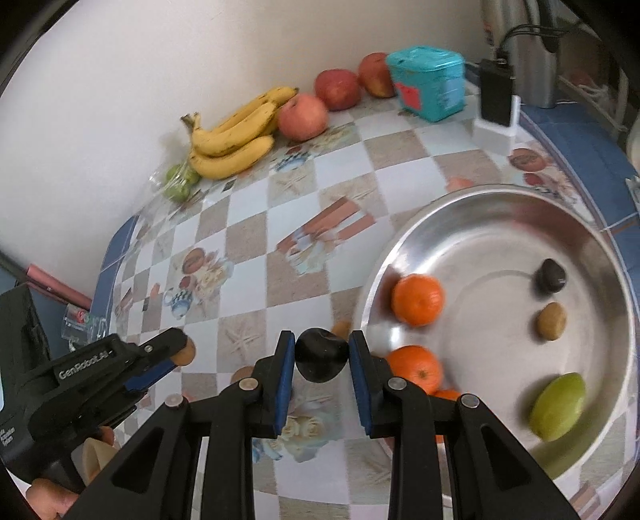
Query: Compute the norm of the vector from the spot at pixel [292, 174] to the spot at pixel [459, 175]. Report lengths in centimetres. A rough figure will do. Just the number.
Result: 20
Query: What's the z-distance of the spot at pixel [459, 175] from the camera? Report lengths in centimetres. A rough figure will do. Just the number.
Result: 20
Query: Report the depth value at the spot at pixel [336, 473]. Report lengths in centimetres. A rough figure will do. Just the number.
Result: 15
